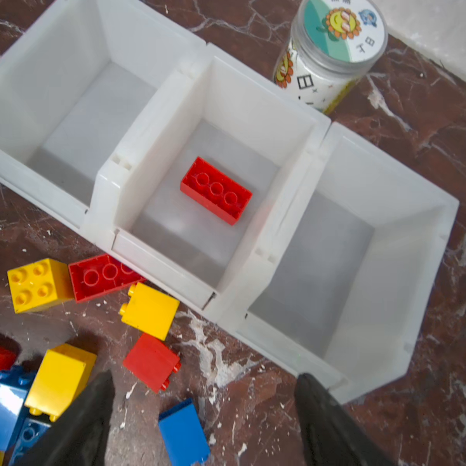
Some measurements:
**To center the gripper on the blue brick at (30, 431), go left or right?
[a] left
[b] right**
a

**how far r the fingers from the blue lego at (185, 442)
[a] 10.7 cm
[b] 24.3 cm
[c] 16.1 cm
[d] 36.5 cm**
c

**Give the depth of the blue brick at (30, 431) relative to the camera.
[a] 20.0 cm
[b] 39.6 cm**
a

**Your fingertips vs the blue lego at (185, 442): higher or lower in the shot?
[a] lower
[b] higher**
b

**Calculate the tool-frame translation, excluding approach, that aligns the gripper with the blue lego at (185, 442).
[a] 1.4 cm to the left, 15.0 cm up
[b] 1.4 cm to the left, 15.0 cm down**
b

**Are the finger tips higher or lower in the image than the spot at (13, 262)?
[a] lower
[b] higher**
a

